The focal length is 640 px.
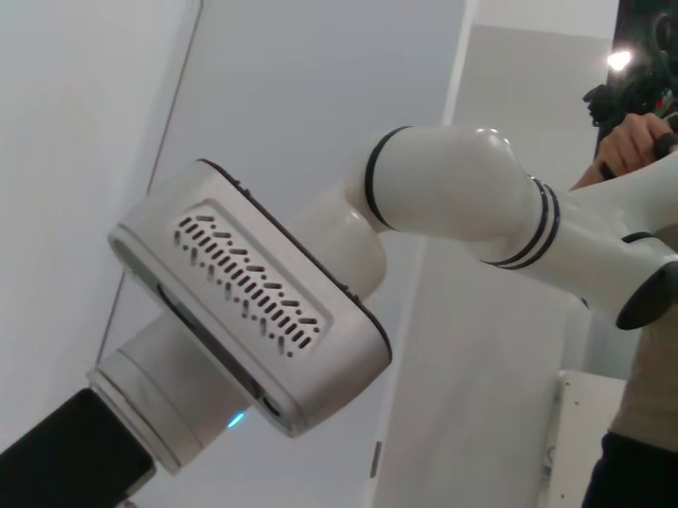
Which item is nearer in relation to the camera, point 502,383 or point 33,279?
point 33,279

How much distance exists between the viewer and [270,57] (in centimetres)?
95.0

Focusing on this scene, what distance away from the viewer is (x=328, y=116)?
0.915 m

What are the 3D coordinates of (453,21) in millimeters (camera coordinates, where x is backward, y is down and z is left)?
(-915, -332, -171)

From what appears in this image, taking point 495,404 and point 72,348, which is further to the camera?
point 495,404

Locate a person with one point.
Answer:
(646, 159)

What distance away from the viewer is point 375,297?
0.850 m

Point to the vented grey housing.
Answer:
(255, 297)

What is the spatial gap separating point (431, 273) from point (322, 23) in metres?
1.074

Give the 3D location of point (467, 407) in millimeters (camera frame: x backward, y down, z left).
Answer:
(-1796, 419, -376)

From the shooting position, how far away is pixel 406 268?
85.2 cm

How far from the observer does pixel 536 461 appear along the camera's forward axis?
1.750 meters

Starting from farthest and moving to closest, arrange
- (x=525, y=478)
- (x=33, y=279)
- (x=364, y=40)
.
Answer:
(x=525, y=478), (x=364, y=40), (x=33, y=279)

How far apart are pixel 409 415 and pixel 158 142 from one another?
3.835 feet

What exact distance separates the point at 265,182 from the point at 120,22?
27.1 centimetres

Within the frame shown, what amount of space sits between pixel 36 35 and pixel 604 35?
1.829 m

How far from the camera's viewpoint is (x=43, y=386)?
2.551 feet

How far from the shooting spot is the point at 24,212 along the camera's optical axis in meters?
0.698

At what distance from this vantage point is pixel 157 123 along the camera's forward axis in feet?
3.027
